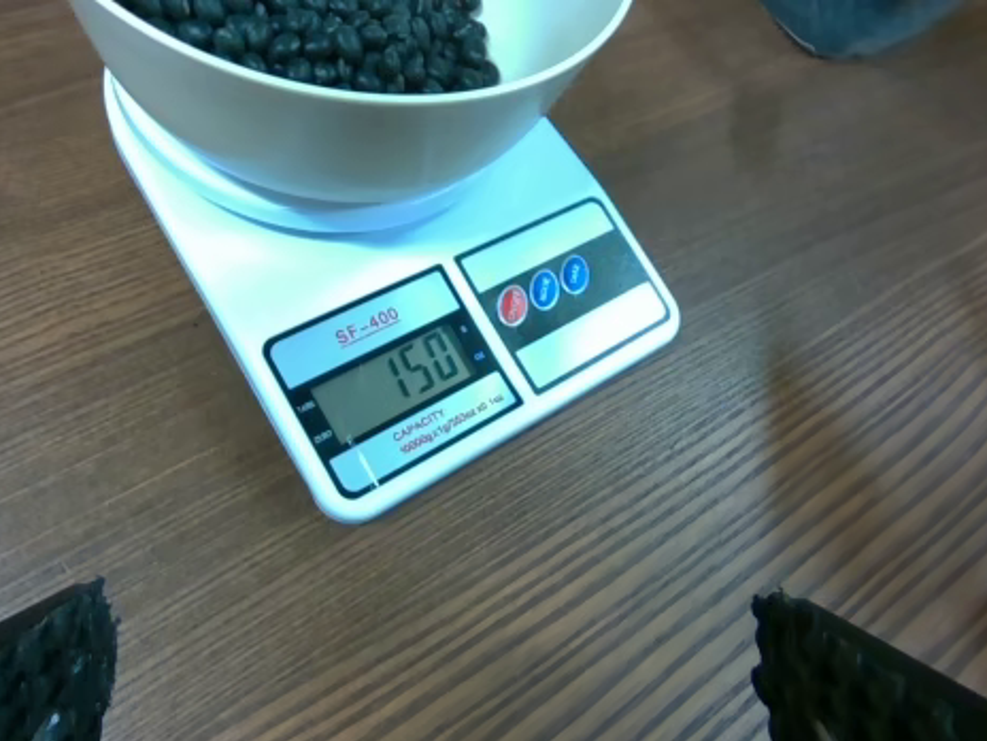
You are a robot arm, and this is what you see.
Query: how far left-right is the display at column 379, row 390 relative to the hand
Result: Best guess: 0.9 in left.
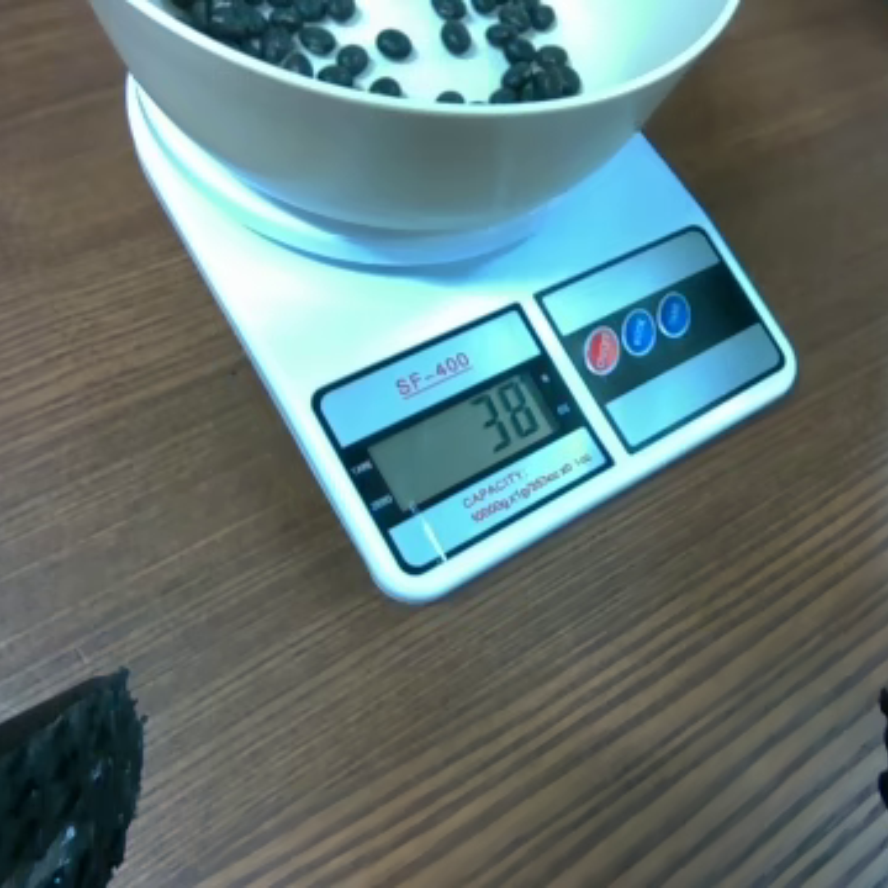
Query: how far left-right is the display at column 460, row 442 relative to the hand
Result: Best guess: 0.7 in left.
